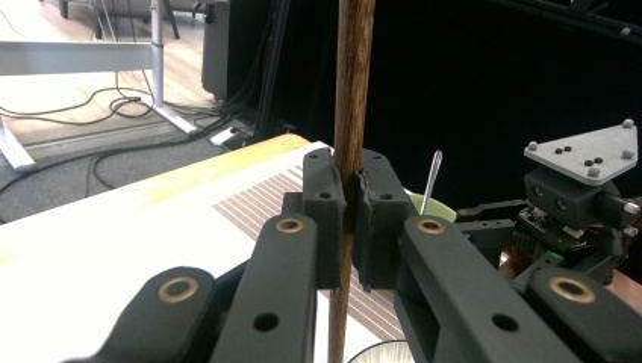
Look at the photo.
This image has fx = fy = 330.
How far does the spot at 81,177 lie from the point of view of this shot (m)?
Approximately 1.366 m
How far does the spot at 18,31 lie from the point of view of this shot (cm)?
Approximately 248.3 cm
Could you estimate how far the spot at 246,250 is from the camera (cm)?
Approximately 40.1 cm
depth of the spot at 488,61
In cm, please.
Approximately 112.0 cm
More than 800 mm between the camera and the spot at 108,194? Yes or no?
No
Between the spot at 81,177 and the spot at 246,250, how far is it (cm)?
Approximately 133.2 cm
